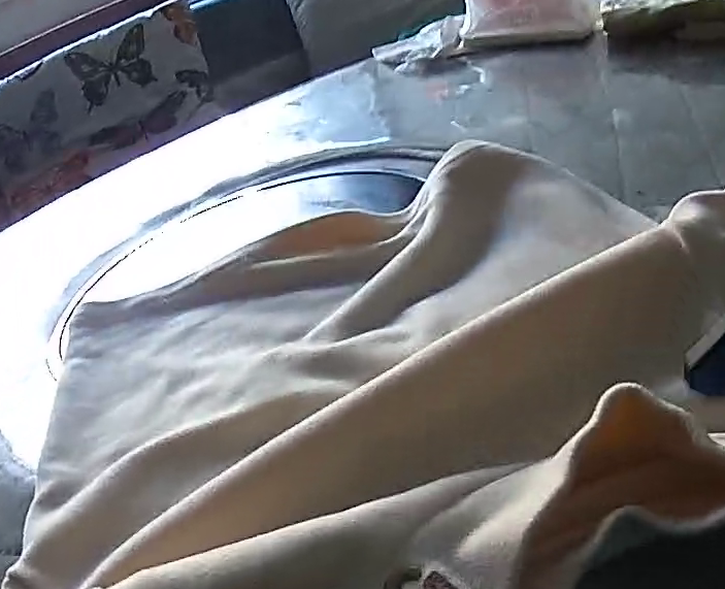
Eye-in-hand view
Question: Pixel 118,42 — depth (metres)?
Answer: 1.832

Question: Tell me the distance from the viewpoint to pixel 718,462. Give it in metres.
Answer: 0.172

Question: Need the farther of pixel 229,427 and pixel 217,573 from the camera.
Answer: pixel 229,427

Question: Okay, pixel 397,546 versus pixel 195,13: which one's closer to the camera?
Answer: pixel 397,546

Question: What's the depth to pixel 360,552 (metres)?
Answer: 0.179

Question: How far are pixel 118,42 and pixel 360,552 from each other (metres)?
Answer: 1.908

